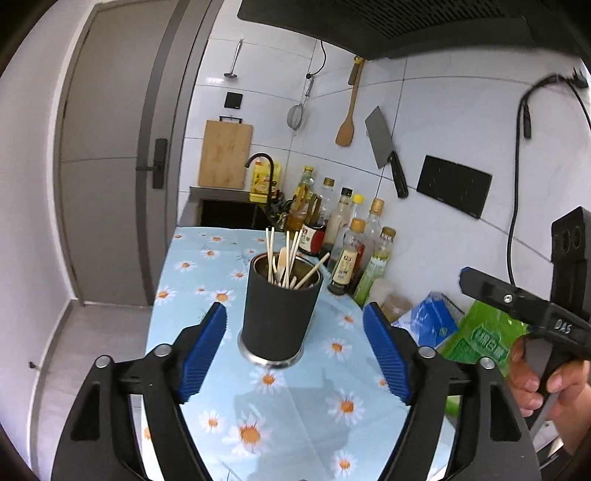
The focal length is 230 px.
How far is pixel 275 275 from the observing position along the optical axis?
36.8cm

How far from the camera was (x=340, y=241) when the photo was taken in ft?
2.121

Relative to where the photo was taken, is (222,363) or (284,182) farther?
(284,182)

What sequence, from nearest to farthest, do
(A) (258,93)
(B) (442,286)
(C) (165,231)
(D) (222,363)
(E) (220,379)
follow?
(E) (220,379) < (D) (222,363) < (B) (442,286) < (A) (258,93) < (C) (165,231)

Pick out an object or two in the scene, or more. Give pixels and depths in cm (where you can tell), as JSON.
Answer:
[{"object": "cutting board", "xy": [225, 154], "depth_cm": 110.7}, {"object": "chopsticks", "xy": [270, 255], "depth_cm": 35.3}, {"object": "cloth", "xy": [296, 407], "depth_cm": 27.8}, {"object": "packet", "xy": [484, 339]}, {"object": "utensil holder", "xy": [280, 315], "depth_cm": 29.8}]

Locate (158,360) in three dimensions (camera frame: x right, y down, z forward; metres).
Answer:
(-0.050, 0.041, 0.064)

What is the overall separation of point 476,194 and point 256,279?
410 millimetres

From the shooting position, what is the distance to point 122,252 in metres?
1.146

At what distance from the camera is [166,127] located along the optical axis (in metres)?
0.944

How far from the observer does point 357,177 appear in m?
0.668

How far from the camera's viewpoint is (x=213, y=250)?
653mm

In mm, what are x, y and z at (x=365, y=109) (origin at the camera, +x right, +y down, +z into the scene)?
(221, -442, 615)

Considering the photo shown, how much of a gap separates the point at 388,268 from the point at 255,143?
0.981 m

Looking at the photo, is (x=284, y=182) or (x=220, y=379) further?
(x=284, y=182)

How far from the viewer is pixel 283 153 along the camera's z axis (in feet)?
4.026

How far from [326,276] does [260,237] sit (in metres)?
0.292

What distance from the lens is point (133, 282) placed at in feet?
4.136

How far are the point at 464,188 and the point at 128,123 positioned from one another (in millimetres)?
1444
